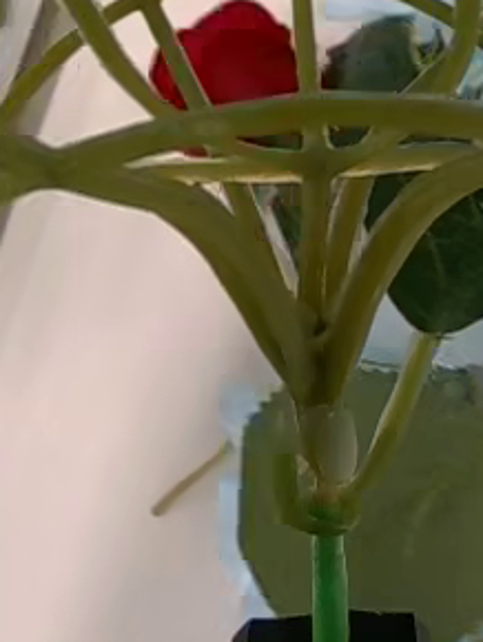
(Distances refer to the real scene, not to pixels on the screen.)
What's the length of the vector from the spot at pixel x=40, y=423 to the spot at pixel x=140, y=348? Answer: 9.0 cm
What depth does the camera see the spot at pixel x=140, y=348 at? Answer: 46.2 cm
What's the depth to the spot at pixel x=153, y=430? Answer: 44.6 cm
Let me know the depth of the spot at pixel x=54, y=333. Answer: 51.9 cm
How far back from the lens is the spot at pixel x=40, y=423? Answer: 51.4 cm
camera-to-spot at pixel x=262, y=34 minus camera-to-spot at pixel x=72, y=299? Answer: -15.0 cm
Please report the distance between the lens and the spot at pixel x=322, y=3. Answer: 40.6 cm
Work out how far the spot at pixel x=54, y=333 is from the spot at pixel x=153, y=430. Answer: 10.9 cm
